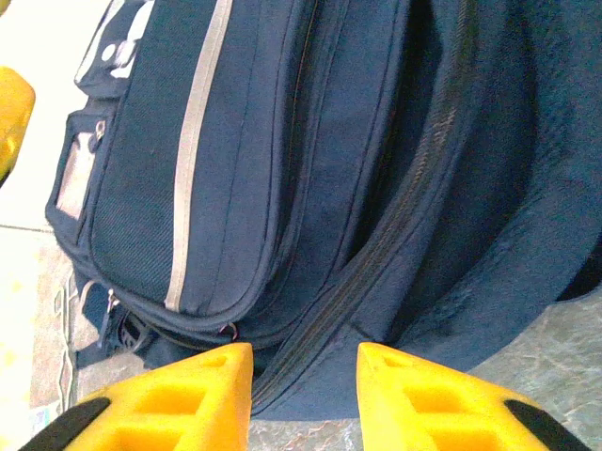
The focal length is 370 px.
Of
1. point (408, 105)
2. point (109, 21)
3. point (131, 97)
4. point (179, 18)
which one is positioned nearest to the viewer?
point (408, 105)

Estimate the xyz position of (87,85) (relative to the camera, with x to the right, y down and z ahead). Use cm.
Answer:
(-19.8, -12.5, 33.2)

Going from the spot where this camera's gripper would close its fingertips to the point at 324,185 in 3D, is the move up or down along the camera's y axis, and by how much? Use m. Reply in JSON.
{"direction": "up", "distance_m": 0.051}

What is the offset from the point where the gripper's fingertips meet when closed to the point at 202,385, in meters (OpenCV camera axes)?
(-0.020, -0.004, -0.024)

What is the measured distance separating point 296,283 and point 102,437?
0.12 m

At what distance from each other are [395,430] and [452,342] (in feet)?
0.28

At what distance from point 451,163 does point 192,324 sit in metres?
0.14

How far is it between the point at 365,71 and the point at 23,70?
54.7cm

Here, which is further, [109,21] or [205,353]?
[109,21]

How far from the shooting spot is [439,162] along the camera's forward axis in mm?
122

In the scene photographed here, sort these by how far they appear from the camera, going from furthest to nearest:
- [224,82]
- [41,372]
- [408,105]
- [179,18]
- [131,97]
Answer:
1. [41,372]
2. [131,97]
3. [179,18]
4. [224,82]
5. [408,105]

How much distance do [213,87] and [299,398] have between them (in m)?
0.15

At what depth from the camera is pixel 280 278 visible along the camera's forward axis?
16.9 cm

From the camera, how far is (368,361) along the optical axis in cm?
7.9

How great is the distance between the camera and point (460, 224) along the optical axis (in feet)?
0.47

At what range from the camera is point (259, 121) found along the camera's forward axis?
0.538ft

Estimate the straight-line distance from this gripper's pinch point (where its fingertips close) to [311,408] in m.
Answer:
0.08

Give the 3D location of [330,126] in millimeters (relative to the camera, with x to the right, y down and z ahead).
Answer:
(11, -40, 154)

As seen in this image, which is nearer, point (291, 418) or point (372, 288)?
point (372, 288)

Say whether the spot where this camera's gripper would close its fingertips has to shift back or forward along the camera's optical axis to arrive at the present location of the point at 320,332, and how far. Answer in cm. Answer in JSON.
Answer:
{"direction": "forward", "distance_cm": 4.4}

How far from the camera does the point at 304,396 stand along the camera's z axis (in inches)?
5.93

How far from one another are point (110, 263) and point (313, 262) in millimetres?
138

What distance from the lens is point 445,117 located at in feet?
0.40

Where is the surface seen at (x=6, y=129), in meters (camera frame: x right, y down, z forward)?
(-0.113, -0.035, 0.138)

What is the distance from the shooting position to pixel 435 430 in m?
0.06

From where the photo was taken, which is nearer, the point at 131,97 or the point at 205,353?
the point at 205,353

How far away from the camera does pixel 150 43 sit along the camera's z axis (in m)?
0.23
